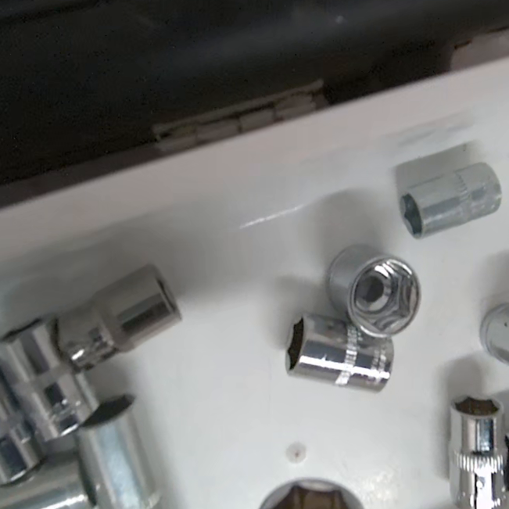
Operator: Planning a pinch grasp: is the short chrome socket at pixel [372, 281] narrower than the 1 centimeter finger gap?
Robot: No
